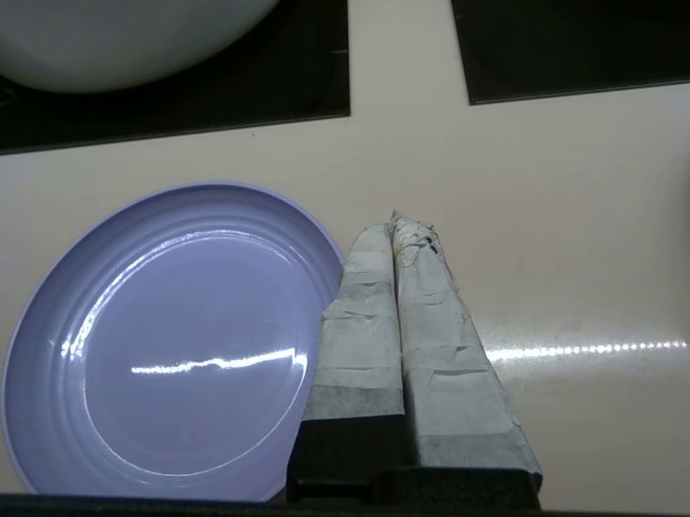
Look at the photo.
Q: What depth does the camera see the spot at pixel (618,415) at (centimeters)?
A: Roughly 21.9 centimeters.
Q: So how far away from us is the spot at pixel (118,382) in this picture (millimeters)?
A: Approximately 264 millimeters.
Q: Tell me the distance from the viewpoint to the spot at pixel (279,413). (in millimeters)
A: Somewhere near 242 millimeters.
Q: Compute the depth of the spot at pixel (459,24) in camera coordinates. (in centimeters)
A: Looks like 36.0 centimeters.
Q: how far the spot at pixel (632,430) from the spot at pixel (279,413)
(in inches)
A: approx 6.7 inches
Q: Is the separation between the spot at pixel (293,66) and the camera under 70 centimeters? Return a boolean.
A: True
